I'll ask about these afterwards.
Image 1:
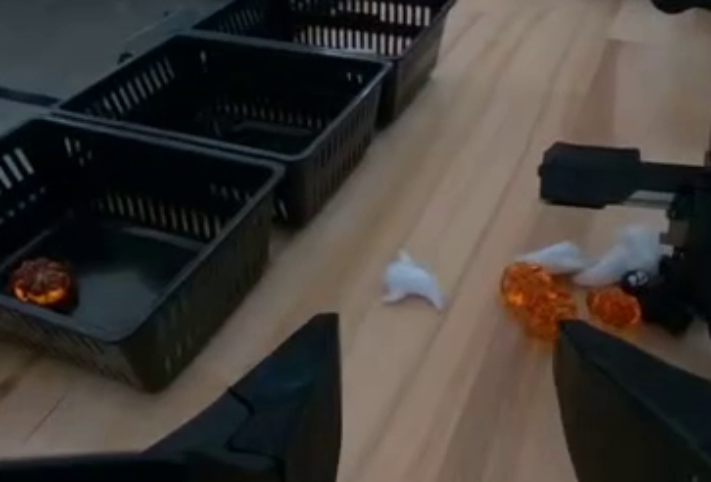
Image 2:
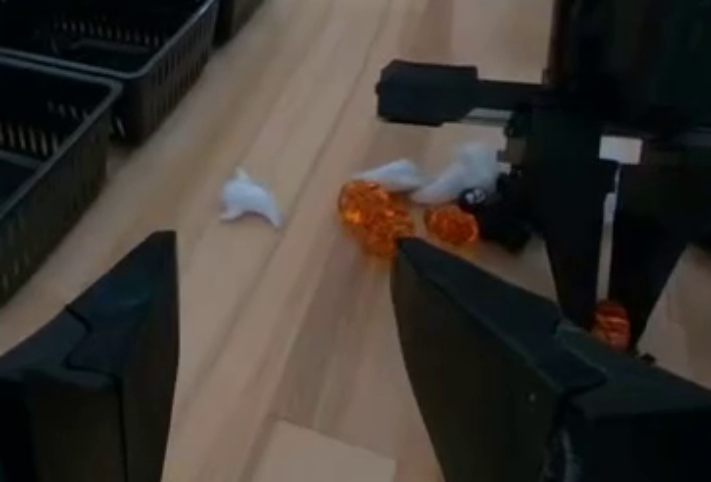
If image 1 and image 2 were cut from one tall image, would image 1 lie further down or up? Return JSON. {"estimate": "up"}
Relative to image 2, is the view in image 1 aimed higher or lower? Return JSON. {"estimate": "higher"}
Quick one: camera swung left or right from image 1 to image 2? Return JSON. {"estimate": "right"}
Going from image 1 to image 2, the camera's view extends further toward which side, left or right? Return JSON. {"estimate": "right"}
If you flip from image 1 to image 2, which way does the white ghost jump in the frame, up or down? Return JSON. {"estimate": "up"}
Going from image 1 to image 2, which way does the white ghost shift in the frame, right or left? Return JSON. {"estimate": "left"}
